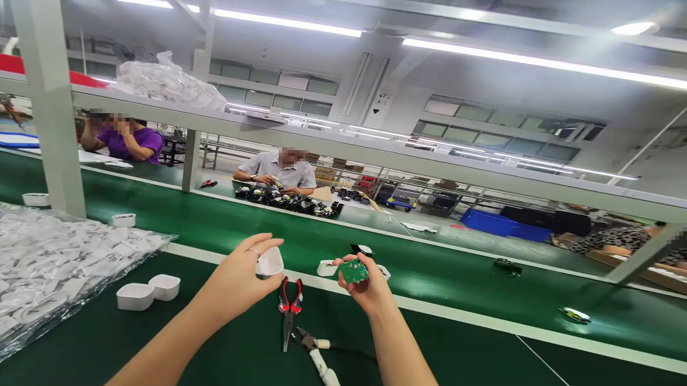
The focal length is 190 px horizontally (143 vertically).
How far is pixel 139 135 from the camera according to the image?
0.990 meters

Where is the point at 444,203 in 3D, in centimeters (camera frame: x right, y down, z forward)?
(313.0, 43.1, 702.1)

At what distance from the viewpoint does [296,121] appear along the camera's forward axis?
12.481 feet

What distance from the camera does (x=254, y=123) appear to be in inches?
13.10

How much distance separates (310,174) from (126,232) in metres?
1.093

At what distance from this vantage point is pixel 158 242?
36.5 centimetres

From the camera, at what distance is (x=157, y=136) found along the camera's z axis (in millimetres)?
1090

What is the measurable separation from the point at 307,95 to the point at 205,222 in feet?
18.936

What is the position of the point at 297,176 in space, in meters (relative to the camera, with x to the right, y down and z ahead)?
(-0.328, -0.154, 1.274)

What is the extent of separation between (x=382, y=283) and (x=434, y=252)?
2.331 feet

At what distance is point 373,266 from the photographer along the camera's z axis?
0.316 metres

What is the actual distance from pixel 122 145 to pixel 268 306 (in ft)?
5.614

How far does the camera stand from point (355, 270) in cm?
31.4

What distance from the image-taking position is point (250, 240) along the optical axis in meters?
0.214

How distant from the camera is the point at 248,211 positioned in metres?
0.827

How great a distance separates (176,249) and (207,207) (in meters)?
0.510

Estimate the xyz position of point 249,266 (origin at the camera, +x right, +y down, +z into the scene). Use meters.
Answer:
(-0.093, 0.098, 0.174)
